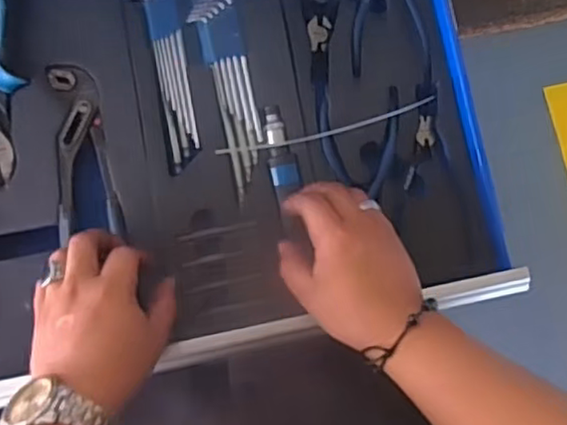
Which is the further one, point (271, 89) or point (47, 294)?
point (271, 89)

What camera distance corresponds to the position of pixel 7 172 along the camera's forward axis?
1.851ft

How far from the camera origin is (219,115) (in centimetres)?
58.1

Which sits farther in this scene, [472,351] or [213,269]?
[213,269]

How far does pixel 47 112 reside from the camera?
22.29 inches

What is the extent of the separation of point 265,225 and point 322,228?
0.364ft

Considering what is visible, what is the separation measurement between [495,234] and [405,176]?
95 mm

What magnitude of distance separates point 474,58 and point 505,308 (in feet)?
1.828

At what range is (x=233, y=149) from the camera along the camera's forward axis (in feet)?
1.899

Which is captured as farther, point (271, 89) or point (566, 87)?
point (566, 87)

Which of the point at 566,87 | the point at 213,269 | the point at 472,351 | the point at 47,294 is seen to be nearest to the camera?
the point at 472,351

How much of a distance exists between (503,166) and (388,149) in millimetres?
908

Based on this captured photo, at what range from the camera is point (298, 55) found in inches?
22.71

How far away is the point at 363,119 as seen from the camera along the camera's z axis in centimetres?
57.7

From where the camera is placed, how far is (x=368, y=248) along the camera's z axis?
473 millimetres

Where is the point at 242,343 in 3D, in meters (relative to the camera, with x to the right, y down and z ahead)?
(-0.030, 0.101, 0.516)

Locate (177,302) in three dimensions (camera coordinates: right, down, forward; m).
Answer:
(-0.087, 0.073, 0.552)

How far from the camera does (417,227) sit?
1.917 ft

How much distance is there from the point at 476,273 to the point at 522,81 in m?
0.900

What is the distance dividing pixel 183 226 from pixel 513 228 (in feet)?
3.303

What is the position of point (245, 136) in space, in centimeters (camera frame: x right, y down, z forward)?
(-3.4, -7.0, 58.1)

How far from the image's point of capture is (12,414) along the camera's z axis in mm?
449

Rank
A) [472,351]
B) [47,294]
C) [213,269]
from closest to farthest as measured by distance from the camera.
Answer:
1. [472,351]
2. [47,294]
3. [213,269]
